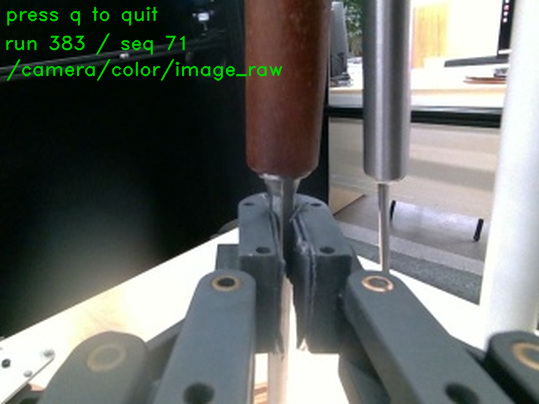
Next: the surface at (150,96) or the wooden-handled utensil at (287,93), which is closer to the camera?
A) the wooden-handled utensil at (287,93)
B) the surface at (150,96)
A
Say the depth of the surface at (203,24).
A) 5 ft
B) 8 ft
A
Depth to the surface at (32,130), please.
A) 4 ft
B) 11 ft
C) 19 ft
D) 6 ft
A
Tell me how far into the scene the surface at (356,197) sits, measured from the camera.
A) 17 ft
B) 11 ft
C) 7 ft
C
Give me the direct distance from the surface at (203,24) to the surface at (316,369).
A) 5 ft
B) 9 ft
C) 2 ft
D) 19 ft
A
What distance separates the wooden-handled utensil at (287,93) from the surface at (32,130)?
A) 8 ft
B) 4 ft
B
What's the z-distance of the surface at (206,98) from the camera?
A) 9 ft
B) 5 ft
B
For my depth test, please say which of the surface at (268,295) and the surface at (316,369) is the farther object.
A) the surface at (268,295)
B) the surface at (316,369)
B
